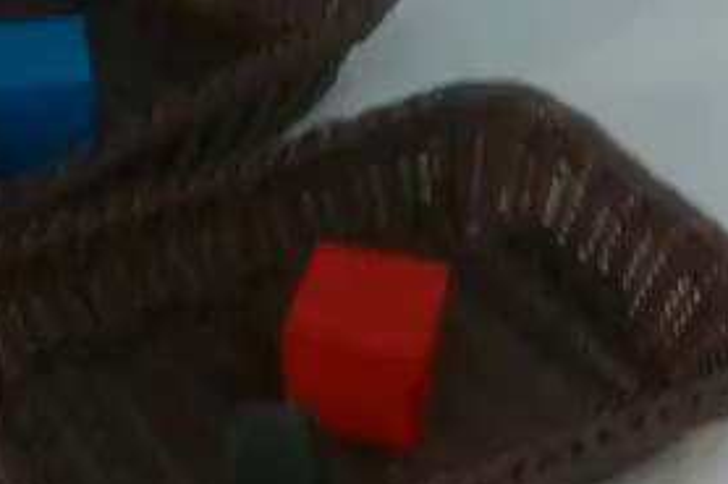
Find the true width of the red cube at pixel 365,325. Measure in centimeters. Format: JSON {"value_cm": 5.2}
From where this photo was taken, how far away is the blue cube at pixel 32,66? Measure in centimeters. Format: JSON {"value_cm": 68.6}
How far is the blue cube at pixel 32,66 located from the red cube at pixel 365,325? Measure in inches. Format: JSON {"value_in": 7.9}
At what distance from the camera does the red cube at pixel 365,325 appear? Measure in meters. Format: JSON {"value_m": 0.556}
